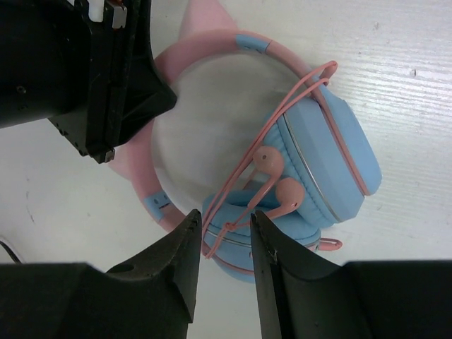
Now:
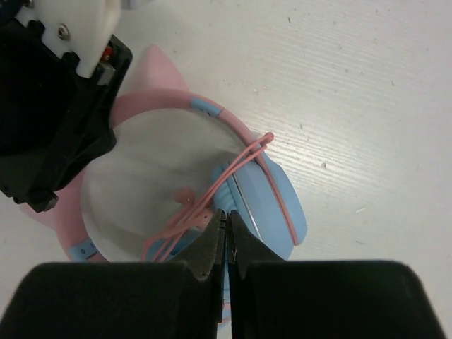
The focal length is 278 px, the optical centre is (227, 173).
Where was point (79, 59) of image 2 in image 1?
moved
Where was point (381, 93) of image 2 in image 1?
out of view
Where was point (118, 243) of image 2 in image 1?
[189, 192]
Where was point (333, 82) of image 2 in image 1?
out of view
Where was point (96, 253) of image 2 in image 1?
[169, 203]
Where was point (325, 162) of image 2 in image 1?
[416, 69]
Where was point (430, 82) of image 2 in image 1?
out of view
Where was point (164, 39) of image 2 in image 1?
out of view
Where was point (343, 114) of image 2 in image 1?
out of view
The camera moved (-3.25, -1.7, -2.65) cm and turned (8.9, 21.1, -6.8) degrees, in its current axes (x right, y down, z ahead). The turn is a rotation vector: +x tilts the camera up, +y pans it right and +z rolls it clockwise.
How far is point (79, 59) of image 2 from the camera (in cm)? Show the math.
In image 1: it moved, so can't triangulate
Estimated depth ≈ 11.0 cm
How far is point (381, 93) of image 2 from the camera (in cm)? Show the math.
In image 1: out of view, so can't triangulate
Estimated depth ≈ 24.5 cm
